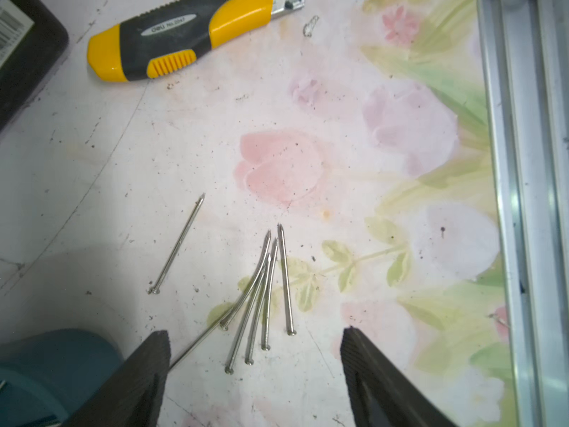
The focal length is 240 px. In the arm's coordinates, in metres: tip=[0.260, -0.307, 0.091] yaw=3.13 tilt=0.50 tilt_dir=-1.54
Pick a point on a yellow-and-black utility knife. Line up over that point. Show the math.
Yellow-and-black utility knife: at (152, 45)
Where the gripper would land: (258, 285)
Offset right in the picture ≈ -0.069 m
Offset up in the picture ≈ 0.153 m
Picture right, in the arm's axes = (cos(yaw), sin(yaw)) = (cos(3.13), sin(3.13)) = (-1.000, 0.012)
Picture up, in the arm's axes = (-sin(yaw), cos(yaw)) = (-0.012, -1.000)
Move = offset right × picture right + offset up × picture up = -0.069 × (-1.000, 0.012) + 0.153 × (-0.012, -1.000) = (0.067, -0.154) m
Target = tip + move = (0.260, -0.307) + (0.067, -0.154) = (0.327, -0.461) m
Distance to move = √(0.067² + (-0.154)²) = 0.168 m
Already lined up (within 0.02 m)? 0.168 ≥ 0.02, so no
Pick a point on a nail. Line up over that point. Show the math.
Nail: at (280, 232)
Where the gripper would land: (258, 285)
Offset right in the picture ≈ 0.017 m
Offset up in the picture ≈ 0.036 m
Picture right, in the arm's axes = (cos(yaw), sin(yaw)) = (cos(3.13), sin(3.13)) = (-1.000, 0.012)
Picture up, in the arm's axes = (-sin(yaw), cos(yaw)) = (-0.012, -1.000)
Move = offset right × picture right + offset up × picture up = 0.017 × (-1.000, 0.012) + 0.036 × (-0.012, -1.000) = (-0.017, -0.036) m
Target = tip + move = (0.260, -0.307) + (-0.017, -0.036) = (0.243, -0.343) m
Distance to move = √((-0.017)² + (-0.036)²) = 0.040 m
Already lined up (within 0.02 m)? 0.040 ≥ 0.02, so no
